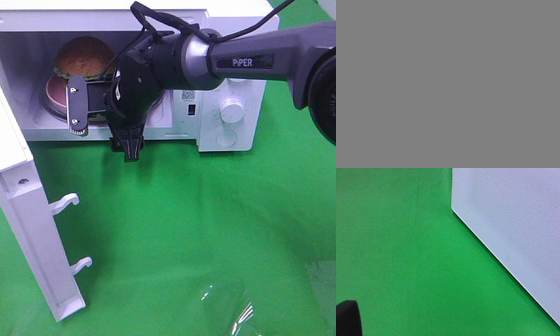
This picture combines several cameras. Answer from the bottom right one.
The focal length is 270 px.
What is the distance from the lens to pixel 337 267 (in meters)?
0.46

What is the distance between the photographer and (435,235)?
50.1 centimetres

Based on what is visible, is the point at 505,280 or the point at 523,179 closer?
the point at 523,179

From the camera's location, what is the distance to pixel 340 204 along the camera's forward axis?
56.7 cm

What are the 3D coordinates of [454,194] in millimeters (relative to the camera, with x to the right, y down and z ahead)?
(13, -106, 498)

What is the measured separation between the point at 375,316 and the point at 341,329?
0.31 meters

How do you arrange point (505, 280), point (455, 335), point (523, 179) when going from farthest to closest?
point (505, 280), point (455, 335), point (523, 179)

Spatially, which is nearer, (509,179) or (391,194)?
(509,179)

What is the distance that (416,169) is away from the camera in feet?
2.12

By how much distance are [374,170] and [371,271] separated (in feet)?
0.98

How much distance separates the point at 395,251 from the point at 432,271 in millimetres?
80

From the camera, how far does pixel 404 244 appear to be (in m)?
0.49

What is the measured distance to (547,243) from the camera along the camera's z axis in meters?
0.33

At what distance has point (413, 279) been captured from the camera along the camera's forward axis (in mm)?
438

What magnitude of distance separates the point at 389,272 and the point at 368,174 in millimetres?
297

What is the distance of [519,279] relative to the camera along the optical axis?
0.41 m

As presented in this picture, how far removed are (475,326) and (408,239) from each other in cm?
20.6

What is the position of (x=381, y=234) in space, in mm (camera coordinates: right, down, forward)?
(-121, -32, 507)

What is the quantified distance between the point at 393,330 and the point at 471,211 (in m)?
0.23

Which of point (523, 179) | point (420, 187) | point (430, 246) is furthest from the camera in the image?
point (420, 187)

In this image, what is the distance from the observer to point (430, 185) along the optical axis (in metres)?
0.60

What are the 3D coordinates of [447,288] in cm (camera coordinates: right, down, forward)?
(-0.1, 5.7, 42.4)
